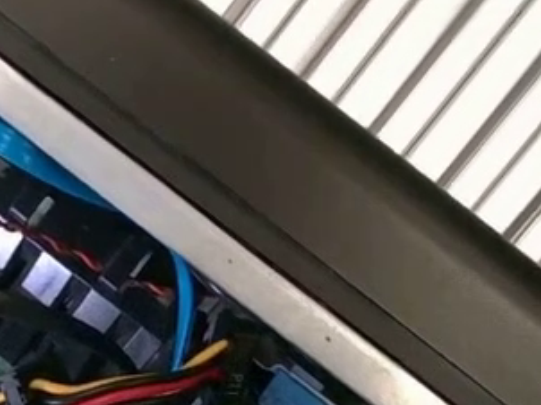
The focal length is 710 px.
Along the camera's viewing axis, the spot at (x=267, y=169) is 15.9 cm out.
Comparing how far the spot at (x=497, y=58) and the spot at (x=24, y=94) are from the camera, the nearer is the spot at (x=24, y=94).
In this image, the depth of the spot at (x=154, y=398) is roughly 14.1 cm.
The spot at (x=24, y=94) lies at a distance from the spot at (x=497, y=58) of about 25.1 cm.
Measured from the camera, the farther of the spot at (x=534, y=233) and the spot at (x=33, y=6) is the spot at (x=534, y=233).
